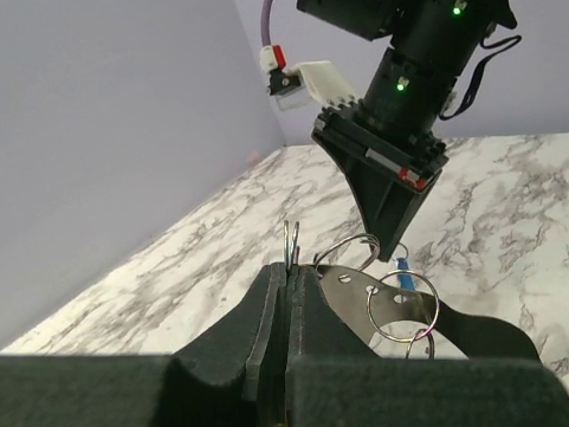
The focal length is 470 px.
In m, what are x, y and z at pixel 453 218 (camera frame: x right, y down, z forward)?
(0.211, 0.006, 0.567)

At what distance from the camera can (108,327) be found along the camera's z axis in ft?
2.065

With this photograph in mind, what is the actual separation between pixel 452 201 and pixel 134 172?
533 millimetres

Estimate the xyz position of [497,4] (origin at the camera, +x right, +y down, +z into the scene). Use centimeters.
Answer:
(13.6, -13.4, 28.8)

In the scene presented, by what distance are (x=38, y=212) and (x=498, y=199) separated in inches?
25.80

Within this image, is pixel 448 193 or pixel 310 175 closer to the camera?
pixel 448 193

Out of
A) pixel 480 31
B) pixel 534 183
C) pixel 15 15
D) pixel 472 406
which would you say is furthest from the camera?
pixel 15 15

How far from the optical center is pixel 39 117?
0.707m

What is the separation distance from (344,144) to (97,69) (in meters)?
0.565

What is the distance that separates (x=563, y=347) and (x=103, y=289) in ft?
2.064

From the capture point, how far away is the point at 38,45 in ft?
2.294

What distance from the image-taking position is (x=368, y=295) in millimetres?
146

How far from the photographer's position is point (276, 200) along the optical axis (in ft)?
2.638

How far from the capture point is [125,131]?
0.806 m

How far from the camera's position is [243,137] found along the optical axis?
0.994 m

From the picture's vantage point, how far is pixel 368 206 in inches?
14.92

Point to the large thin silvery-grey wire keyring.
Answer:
[291, 245]

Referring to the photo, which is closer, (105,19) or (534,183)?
(534,183)
